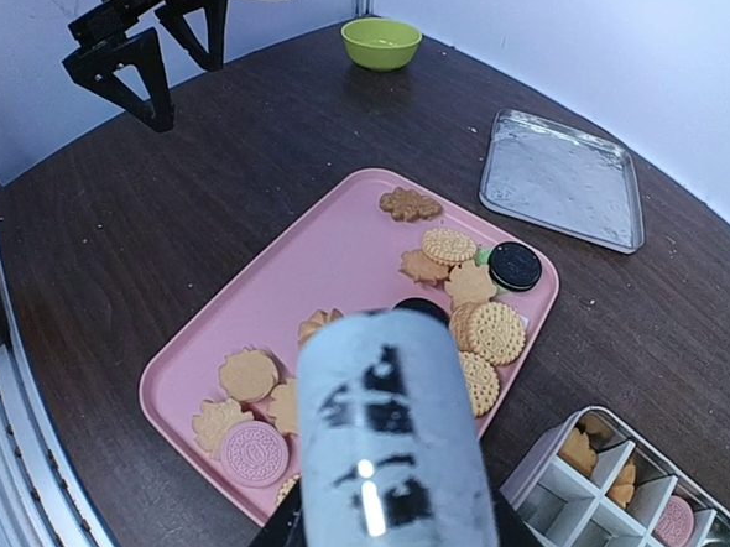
To slide the pink round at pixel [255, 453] away from the centre of the photo, which side of it should you push on, left or right?
Right
The pink round would linger in the frame longest under a pan in which direction, right or left?
Left
